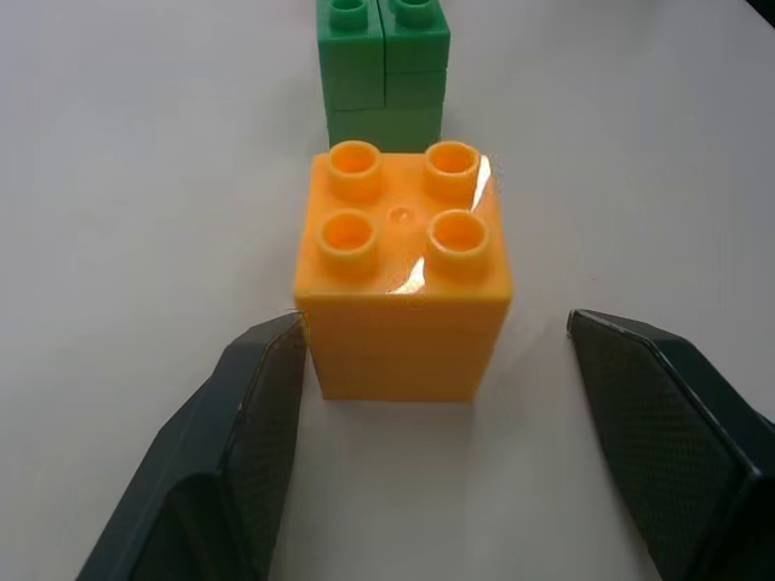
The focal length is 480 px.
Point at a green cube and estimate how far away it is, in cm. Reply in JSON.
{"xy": [415, 27], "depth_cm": 11.2}
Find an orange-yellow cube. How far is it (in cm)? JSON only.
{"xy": [402, 287], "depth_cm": 7.3}
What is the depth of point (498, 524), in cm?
8.3
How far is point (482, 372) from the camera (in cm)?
8.6
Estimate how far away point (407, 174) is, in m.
0.089
